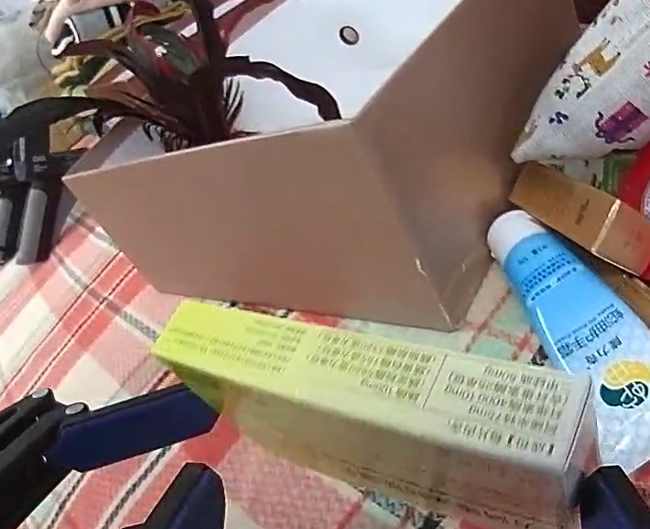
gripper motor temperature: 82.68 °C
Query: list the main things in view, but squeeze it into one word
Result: boxes
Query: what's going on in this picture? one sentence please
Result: a gripper is around a yellow-green printed box on a plaid cloth, with a bigger brownish box, a dark red leafy plant and a blue and white tube nearby.
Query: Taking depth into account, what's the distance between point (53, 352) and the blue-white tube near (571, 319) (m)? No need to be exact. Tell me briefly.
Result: 0.41 m
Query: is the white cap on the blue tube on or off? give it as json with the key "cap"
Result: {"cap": "on"}
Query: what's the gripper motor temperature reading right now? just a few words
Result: 82.68 °c
